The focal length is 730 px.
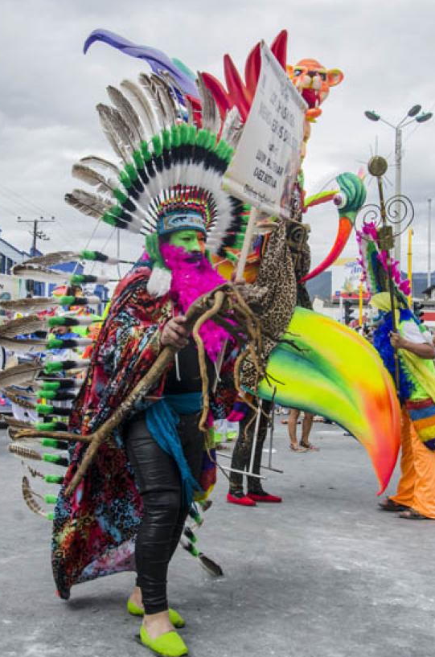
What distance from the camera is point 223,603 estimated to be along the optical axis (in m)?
3.24

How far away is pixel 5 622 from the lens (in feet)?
9.65

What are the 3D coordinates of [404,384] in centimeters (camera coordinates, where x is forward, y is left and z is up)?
(531, -136, -41)

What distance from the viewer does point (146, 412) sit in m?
2.85

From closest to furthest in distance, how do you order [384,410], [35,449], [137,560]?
[137,560] < [35,449] < [384,410]

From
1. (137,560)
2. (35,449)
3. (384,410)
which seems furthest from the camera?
(384,410)

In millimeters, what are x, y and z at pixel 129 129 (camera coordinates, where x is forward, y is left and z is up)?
(2968, 358, 815)

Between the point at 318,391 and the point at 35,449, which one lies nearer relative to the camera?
the point at 35,449

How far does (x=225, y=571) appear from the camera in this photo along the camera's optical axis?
3.73 m

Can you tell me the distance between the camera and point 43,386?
3.03 meters

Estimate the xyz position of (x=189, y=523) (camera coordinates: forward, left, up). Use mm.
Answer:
(3565, 137, -950)

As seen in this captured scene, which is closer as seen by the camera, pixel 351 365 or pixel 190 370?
pixel 190 370

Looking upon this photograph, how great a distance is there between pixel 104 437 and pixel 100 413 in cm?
10

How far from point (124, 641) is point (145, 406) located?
90cm

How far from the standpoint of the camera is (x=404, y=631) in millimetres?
2938

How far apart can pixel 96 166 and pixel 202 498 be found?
1.55 m

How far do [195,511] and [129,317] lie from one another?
1.08 metres

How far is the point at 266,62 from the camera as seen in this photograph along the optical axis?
288 cm

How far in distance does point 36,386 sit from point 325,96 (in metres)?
4.00

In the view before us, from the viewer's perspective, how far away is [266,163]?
295 centimetres

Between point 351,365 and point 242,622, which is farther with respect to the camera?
point 351,365

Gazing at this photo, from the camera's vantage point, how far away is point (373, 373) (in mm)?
5194

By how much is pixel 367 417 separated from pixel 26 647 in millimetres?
2989
